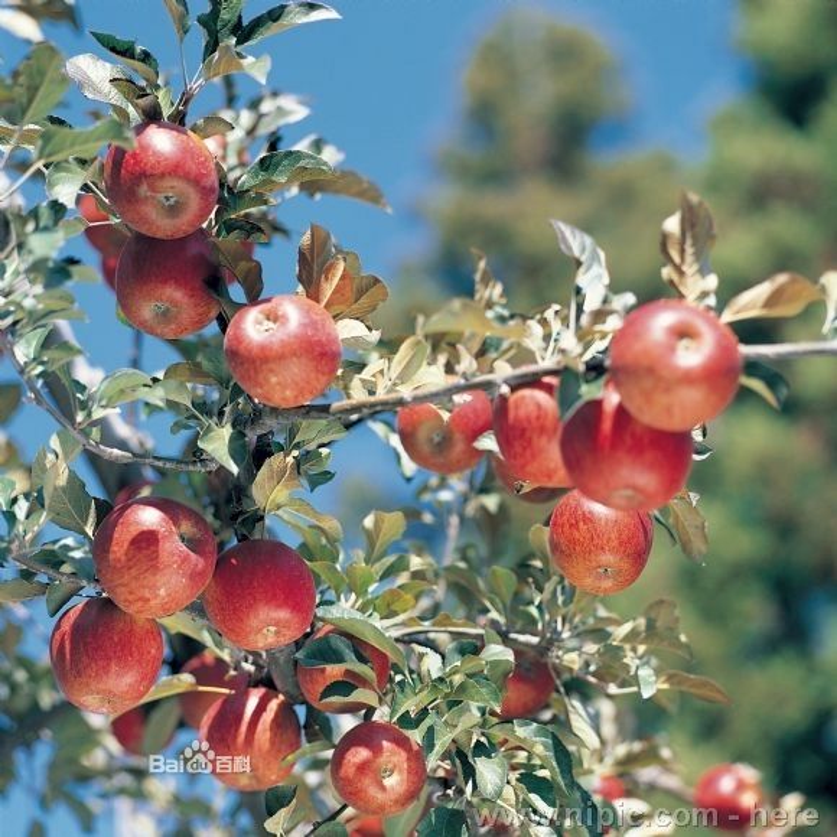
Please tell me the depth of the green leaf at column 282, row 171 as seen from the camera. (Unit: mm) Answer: 1371 mm.
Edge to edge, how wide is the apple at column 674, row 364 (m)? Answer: 0.077 m.
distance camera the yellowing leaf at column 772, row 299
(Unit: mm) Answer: 1159 mm.
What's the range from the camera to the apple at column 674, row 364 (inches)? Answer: 43.2 in.
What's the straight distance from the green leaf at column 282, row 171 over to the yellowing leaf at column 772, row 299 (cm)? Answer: 39.4 cm.
